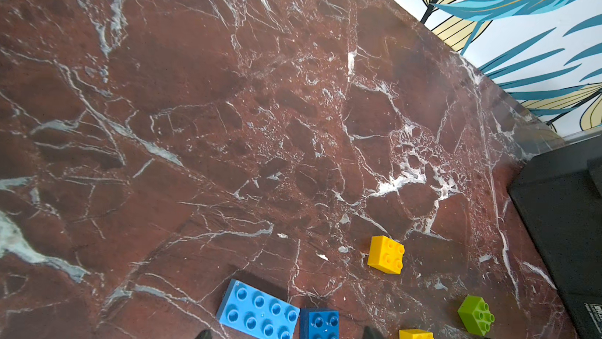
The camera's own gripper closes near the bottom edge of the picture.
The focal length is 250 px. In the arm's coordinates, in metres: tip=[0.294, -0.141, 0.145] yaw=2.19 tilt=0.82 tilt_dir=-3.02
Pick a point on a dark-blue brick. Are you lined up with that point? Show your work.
Dark-blue brick: pixel (318, 330)
Where the gripper would land if it went straight down: (216, 297)
Offset right in the image ≈ 0.086 m
Offset up in the image ≈ -0.029 m
Image right, in the arm's axes = (cos(yaw), sin(yaw)) = (cos(2.19), sin(2.19)) = (-0.580, 0.814)
Image up, in the arm's axes = (-sin(yaw), cos(yaw)) = (-0.814, -0.580)
Move = offset right × image right + offset up × image up = 0.086 × (-0.580, 0.814) + (-0.029) × (-0.814, -0.580) = (-0.026, 0.087) m
New position = tip + move = (0.294, -0.141) + (-0.026, 0.087) = (0.268, -0.054) m
Length of the move = √((-0.026)² + 0.087²) = 0.091 m
Lined up (within 0.02 m)? 0.091 ≥ 0.02, so no
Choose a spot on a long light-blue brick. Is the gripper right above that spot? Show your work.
Long light-blue brick: pixel (258, 318)
Where the gripper would land if it went straight down: (216, 297)
Offset right in the image ≈ 0.030 m
Offset up in the image ≈ -0.015 m
Image right, in the arm's axes = (cos(yaw), sin(yaw)) = (cos(2.19), sin(2.19)) = (-0.580, 0.814)
Image up, in the arm's axes = (-sin(yaw), cos(yaw)) = (-0.814, -0.580)
Move = offset right × image right + offset up × image up = 0.030 × (-0.580, 0.814) + (-0.015) × (-0.814, -0.580) = (-0.005, 0.033) m
New position = tip + move = (0.294, -0.141) + (-0.005, 0.033) = (0.289, -0.108) m
Length of the move = √((-0.005)² + 0.033²) = 0.033 m
Lined up (within 0.02 m)? 0.033 ≥ 0.02, so no
